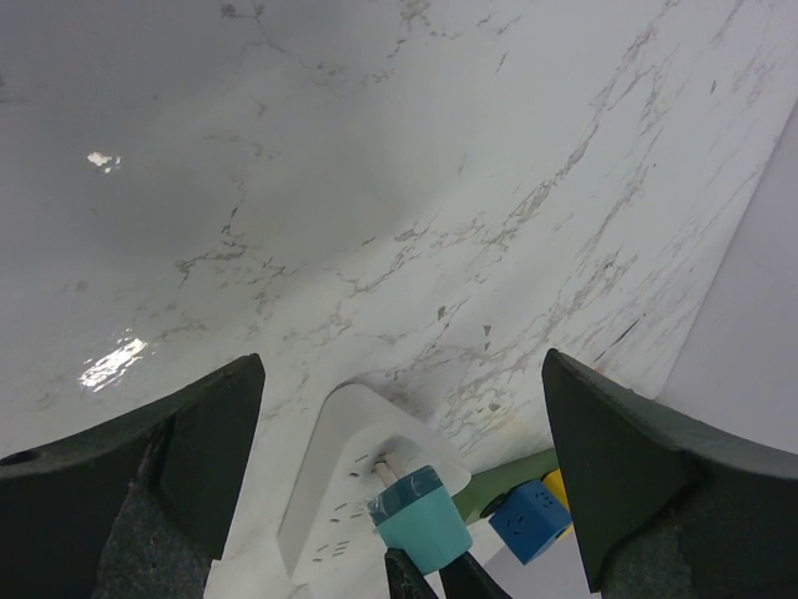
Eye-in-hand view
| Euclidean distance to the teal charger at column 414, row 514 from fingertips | 127 mm |
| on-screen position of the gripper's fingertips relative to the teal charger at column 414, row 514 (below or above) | above |
